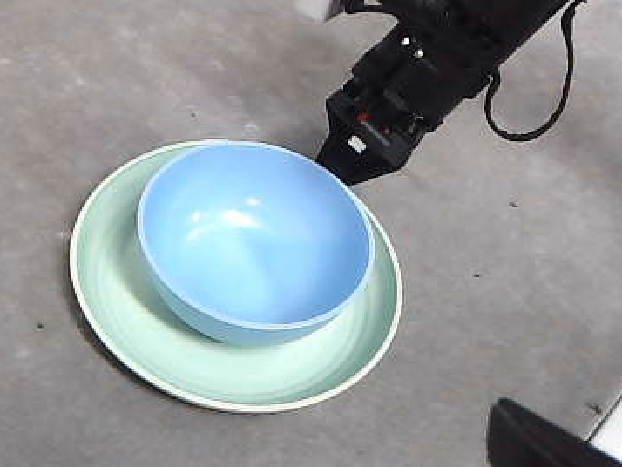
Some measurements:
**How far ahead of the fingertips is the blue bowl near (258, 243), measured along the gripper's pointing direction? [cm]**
Around 36.7 centimetres.

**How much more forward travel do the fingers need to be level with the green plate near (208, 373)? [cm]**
Around 28.0 centimetres.

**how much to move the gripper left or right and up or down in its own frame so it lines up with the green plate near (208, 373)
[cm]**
Right by 0.4 centimetres, down by 15.5 centimetres.

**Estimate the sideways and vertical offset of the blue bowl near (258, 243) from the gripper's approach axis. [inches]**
Right by 1.4 inches, down by 4.3 inches.

